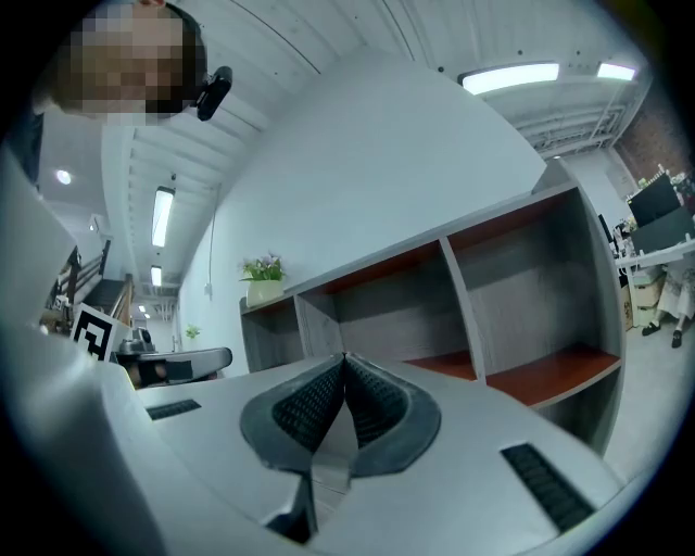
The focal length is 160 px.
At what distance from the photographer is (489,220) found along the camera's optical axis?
0.182 m

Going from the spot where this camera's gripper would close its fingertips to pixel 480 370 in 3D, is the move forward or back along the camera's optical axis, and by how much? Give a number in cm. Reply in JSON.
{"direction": "forward", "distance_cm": 5.7}

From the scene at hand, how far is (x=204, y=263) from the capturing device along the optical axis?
54.44 inches

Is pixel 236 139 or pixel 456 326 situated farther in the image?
pixel 236 139

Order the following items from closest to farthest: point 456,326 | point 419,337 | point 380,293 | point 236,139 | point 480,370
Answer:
point 480,370, point 456,326, point 419,337, point 380,293, point 236,139

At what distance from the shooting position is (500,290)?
0.254 m

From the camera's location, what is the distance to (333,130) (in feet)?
1.809

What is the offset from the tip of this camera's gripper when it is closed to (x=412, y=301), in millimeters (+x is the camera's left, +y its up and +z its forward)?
(-151, -8, 244)

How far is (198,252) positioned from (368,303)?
238.1cm

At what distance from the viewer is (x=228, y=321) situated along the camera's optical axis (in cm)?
87.6

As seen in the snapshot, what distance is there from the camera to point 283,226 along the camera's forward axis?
630mm

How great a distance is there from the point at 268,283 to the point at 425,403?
1.699 ft

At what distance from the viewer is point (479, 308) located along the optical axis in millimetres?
272

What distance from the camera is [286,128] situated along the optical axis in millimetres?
798

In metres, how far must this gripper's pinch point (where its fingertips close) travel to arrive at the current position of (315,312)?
0.291

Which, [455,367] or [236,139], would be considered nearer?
[455,367]

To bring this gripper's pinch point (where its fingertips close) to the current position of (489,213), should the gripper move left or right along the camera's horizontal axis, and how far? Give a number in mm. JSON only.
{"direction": "right", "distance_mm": 203}

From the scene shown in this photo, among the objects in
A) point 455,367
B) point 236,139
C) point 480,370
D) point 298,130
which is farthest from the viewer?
point 236,139

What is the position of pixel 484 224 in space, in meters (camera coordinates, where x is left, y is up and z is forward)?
(-0.198, 0.072, 0.191)

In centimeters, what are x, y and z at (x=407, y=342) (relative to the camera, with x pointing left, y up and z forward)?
(-13.6, -15.5, 34.4)

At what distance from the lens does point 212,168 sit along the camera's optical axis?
132.5 centimetres

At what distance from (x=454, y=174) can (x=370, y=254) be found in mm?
288

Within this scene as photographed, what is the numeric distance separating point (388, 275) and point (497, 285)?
0.237m

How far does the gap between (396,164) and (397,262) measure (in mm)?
305

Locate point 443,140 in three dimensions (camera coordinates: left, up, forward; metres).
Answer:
(-0.255, 0.356, 0.327)

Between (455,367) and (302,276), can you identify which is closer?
(455,367)

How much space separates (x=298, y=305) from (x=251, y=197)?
0.893m
